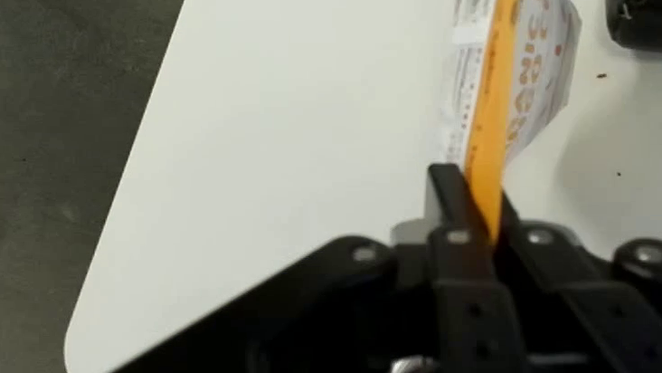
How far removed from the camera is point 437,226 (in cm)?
13.2

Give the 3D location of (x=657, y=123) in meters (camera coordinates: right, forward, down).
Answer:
(0.187, 0.378, -0.036)

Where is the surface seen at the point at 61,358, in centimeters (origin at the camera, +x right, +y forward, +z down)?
(-57.0, 143.7, 36.0)

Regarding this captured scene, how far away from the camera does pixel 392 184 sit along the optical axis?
0.417 m

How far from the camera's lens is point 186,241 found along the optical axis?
0.454 m

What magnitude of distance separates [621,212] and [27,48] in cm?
133.9

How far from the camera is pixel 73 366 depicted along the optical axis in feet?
1.570

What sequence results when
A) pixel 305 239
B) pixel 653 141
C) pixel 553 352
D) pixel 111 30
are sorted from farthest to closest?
pixel 111 30 → pixel 305 239 → pixel 653 141 → pixel 553 352

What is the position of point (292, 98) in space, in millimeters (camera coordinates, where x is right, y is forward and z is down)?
(-25, 431, -58)

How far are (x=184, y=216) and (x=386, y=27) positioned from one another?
185 mm

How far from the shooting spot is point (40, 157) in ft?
4.644

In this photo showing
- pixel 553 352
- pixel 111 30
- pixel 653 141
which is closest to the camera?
pixel 553 352

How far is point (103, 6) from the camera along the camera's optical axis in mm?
1353

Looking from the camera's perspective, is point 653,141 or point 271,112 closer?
point 653,141

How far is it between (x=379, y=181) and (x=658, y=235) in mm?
165

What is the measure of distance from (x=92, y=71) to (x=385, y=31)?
1103 millimetres

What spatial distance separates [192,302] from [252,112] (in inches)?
5.31

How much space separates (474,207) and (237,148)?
0.314 meters

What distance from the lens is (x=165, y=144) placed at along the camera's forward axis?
1.493 feet

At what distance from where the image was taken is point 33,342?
1.450 m

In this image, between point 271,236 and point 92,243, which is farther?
point 92,243

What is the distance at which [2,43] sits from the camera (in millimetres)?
1417

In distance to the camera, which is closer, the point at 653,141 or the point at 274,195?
the point at 653,141
